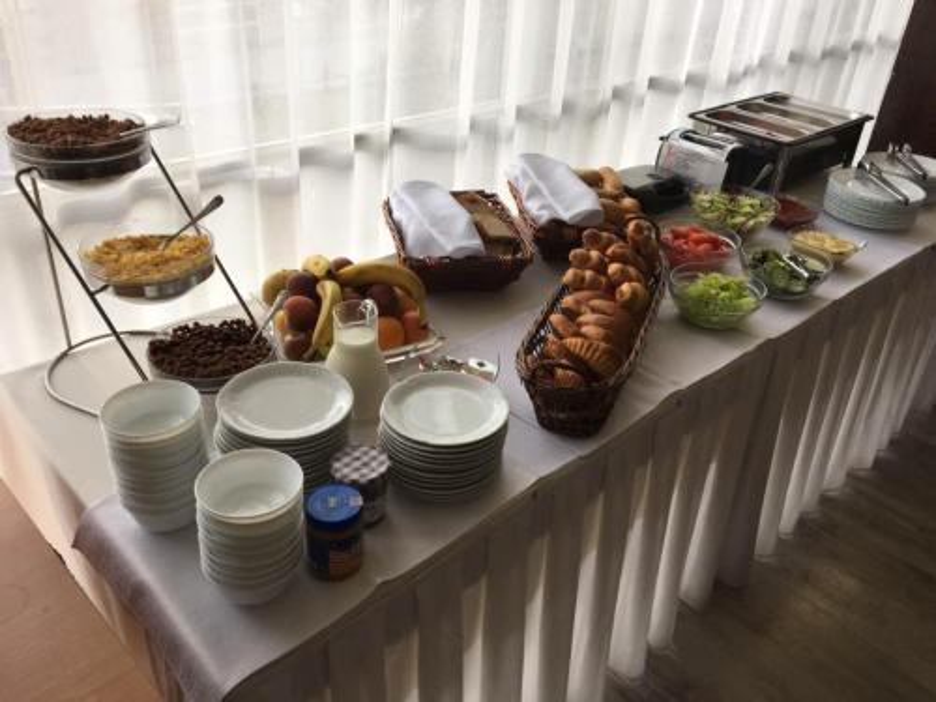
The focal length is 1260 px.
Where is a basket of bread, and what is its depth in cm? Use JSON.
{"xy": [592, 328], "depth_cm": 197.9}
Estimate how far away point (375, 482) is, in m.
1.693
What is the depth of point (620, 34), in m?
2.990
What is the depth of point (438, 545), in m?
1.731
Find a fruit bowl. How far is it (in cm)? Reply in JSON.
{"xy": [347, 287], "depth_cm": 208.8}
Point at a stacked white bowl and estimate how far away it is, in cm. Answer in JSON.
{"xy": [249, 523], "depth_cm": 156.5}
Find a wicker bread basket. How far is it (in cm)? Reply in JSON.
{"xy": [594, 394], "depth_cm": 187.7}
